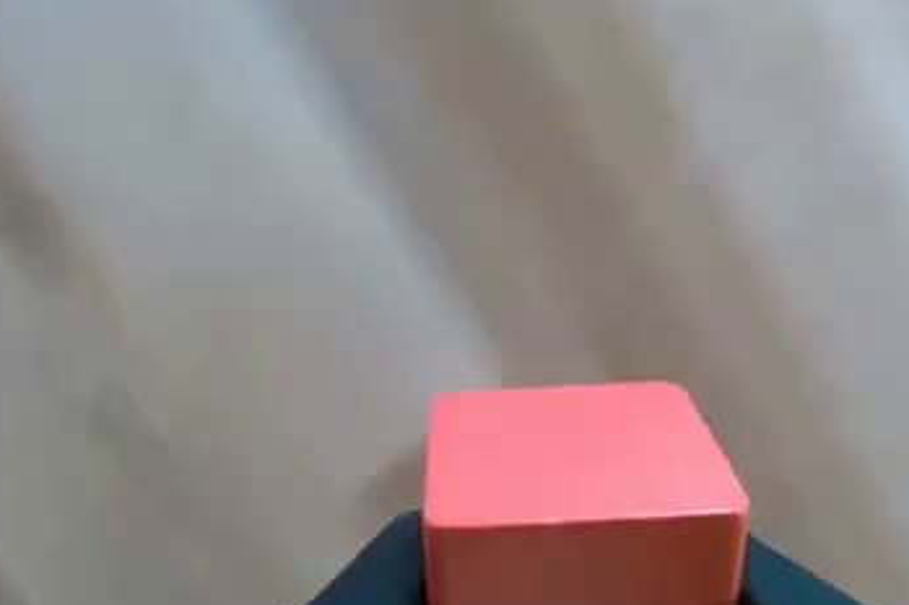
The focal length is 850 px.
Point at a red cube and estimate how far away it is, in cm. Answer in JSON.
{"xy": [577, 520], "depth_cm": 7.5}
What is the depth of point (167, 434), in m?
0.136
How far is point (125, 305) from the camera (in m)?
0.133
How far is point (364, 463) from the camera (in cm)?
14.1
